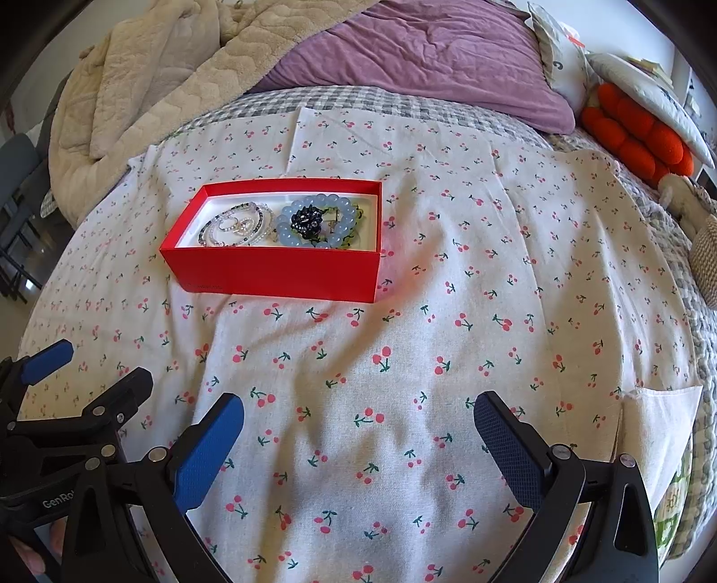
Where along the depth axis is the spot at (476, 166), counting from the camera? 12 in
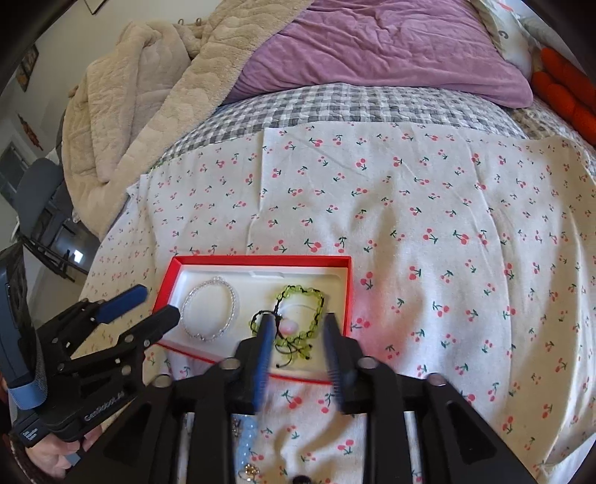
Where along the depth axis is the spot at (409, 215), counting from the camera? 8 in
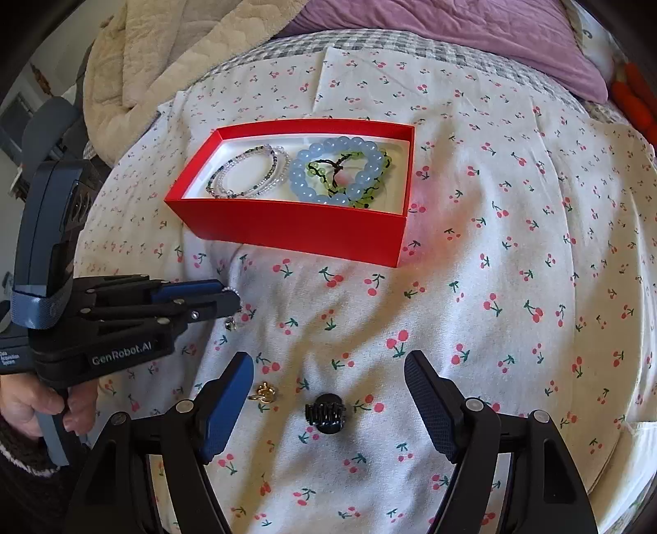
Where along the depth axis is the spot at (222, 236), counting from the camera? 8 in
